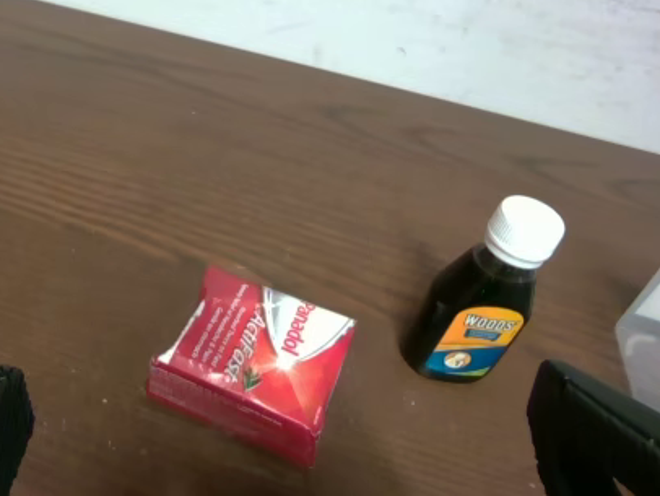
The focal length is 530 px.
the red box located at (247,371) z-depth ... 24.3 centimeters
width across the white cap located at (525,226) ... 3.0 centimeters
the small dark bottle located at (475,316) z distance from camera ... 26.2 centimeters
width across the red box located at (247,371) ... 7.5 centimeters
width of the small dark bottle located at (475,316) in scene ... 4.7 centimeters
the white cap located at (525,226) distance from viewpoint ... 23.4 centimeters
